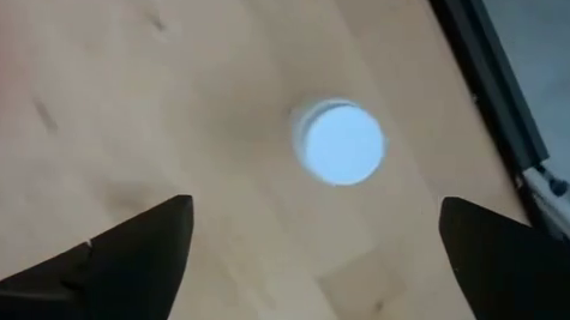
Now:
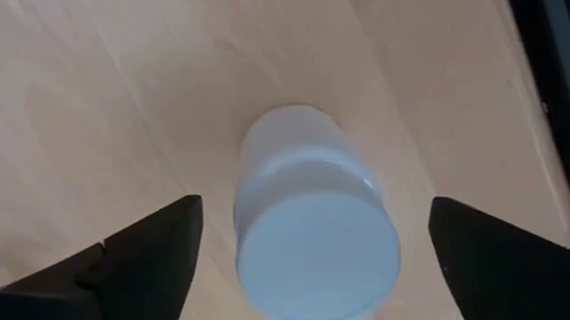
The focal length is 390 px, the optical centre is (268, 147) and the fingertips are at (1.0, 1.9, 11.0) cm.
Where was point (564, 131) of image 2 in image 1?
[488, 111]
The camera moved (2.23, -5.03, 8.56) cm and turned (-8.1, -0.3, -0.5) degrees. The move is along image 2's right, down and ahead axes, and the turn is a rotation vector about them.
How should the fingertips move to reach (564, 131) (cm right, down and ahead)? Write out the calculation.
Same point in image 1: (488, 111)
Lens distortion: small
With the camera's turn undone = (488, 111) rotated by (8.1, 0.3, 0.5) degrees = (496, 56)
Disparity in y = 56 - 131 = -75 px
Pixels from centre = 56 - 147 = -91 px
Depth = (focal length * move down - pixels from centre * move ahead) / disparity = (390 * (-5.03) - (-91) * 8.56) / (-75) = (-1961.7 - (-778.96)) / (-75) = -1182.74 / (-75) = 15.8 cm
Right of the camera ≈ 12.2 cm
Down from the camera ≈ -0.6 cm
Offset = (right, down, depth) - fingertips = (12.2, -0.6, 15.8) - (1.0, 1.9, 11.0) = (11.2, -2.5, 4.8) cm
Between the fingers? no
